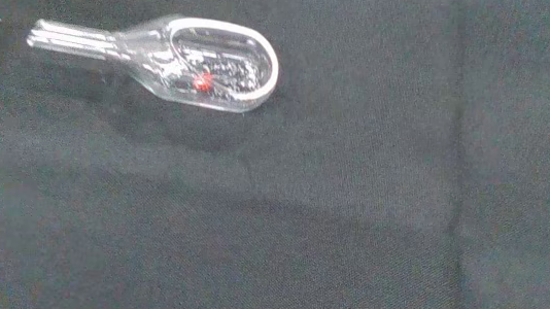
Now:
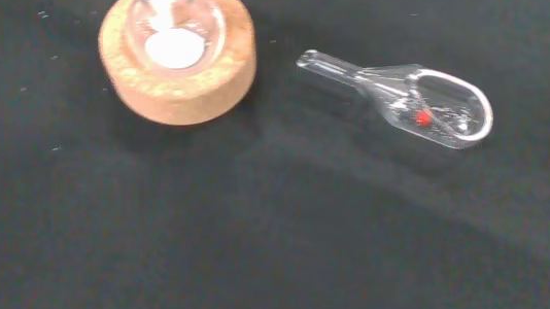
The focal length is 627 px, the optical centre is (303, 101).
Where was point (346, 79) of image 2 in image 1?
[93, 51]
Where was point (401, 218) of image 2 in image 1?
[182, 212]
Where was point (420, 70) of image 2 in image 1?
[180, 22]
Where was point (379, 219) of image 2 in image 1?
[154, 220]
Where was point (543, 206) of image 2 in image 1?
[354, 159]
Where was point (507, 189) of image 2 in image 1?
[310, 147]
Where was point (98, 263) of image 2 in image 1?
out of view
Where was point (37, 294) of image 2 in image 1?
out of view
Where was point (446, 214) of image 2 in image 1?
[239, 194]
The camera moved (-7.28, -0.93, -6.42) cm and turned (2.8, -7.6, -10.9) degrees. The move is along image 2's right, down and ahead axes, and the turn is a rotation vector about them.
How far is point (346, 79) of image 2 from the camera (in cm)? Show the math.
In image 1: (93, 51)
Lens distortion: small
Corrected for the turn = (93, 51) rotated by (-2.8, 7.6, 10.9) degrees = (192, 53)
Shift in x = 192 - 346 = -154 px
Pixels from centre = 192 - 303 = -111 px
Depth = (focal length × move right - pixels from centre × move ahead) / shift = (627 × (-7.28) - (-111) × (-6.42)) / (-154) = (-4564.56 - 712.62) / (-154) = -5277.18 / (-154) = 34.3 cm
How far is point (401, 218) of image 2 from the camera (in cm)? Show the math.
In image 1: (182, 212)
Lens distortion: small
Corrected for the turn = (182, 212) rotated by (-2.8, 7.6, 10.9) degrees = (244, 224)
Shift in x = 244 - 401 = -157 px
Pixels from centre = 244 - 303 = -59 px
Depth = (focal length × move right - pixels from centre × move ahead) / shift = (627 × (-7.28) - (-59) × (-6.42)) / (-157) = (-4564.56 - 378.78) / (-157) = -4943.34 / (-157) = 31.5 cm
